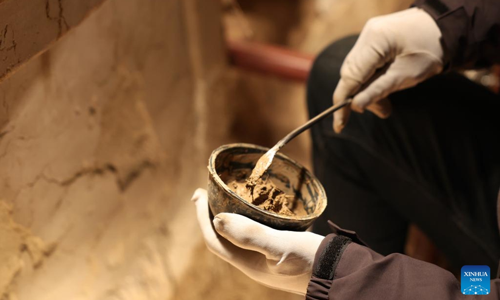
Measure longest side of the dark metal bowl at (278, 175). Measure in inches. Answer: I make the dark metal bowl at (278, 175) about 5.4 inches.
